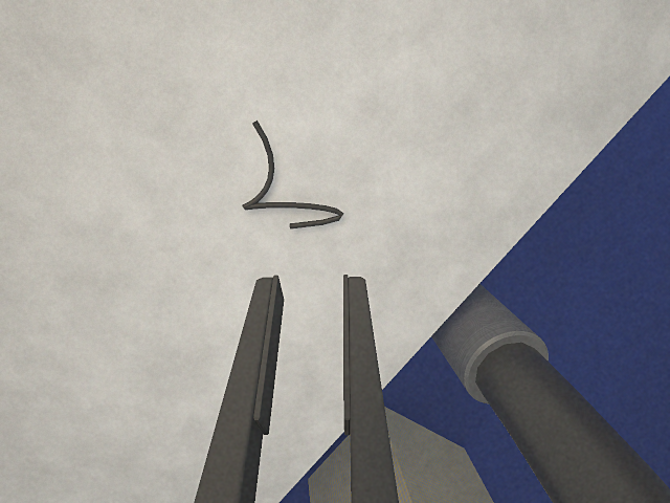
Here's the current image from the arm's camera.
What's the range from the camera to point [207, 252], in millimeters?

Approx. 309 mm.

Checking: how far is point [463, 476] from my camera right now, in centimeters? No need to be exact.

Approx. 140 cm.

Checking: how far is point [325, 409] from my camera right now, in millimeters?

Approx. 388 mm.

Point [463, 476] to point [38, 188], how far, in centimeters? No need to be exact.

Approx. 158 cm.

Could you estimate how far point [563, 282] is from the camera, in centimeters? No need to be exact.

Approx. 136 cm.

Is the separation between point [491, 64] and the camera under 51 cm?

Yes.

